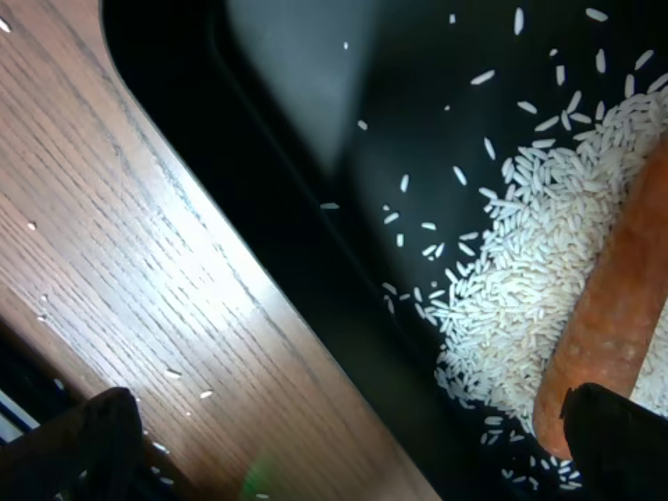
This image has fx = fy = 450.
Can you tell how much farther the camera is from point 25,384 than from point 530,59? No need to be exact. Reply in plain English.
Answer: Looks like 8 cm.
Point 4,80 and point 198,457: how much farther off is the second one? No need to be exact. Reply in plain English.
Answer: Around 7 cm deeper.
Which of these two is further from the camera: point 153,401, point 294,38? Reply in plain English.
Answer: Point 153,401 is the farther one.
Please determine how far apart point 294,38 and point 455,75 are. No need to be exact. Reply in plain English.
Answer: The distance is about 5 cm.
